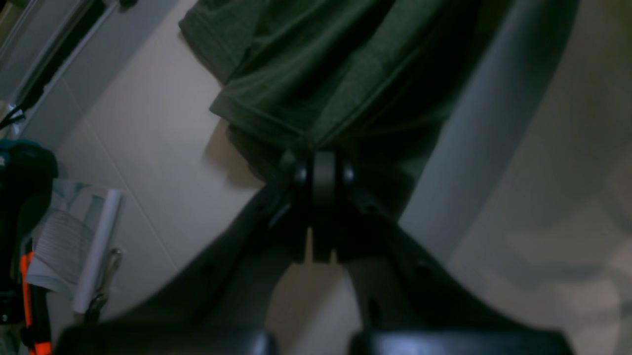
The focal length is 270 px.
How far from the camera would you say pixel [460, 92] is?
~7.2 in

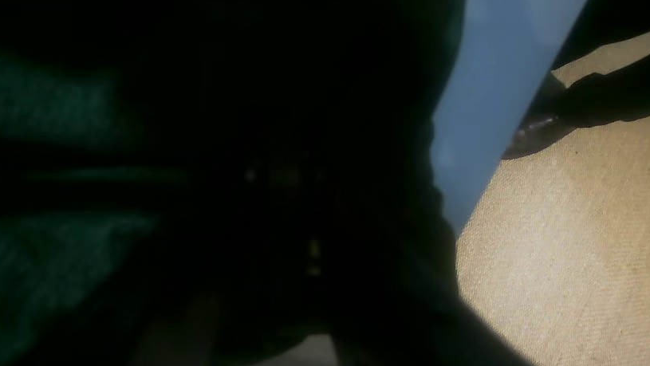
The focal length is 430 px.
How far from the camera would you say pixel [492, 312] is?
~42.9 in

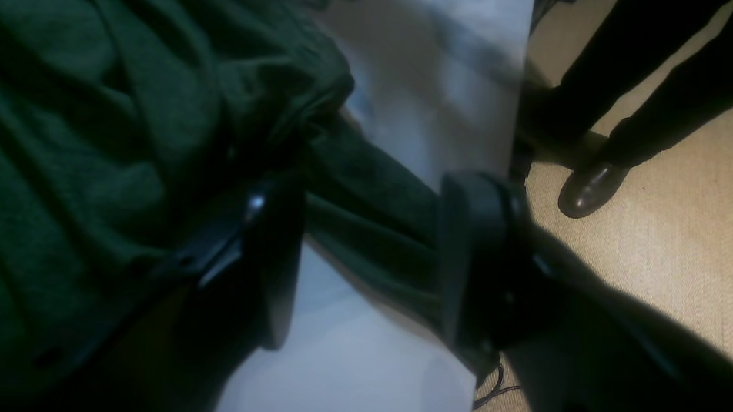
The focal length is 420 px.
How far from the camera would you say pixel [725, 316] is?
~41.7 in

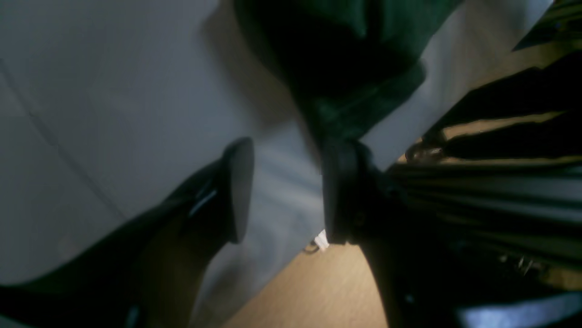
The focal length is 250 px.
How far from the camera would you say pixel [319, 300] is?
~39.5 in

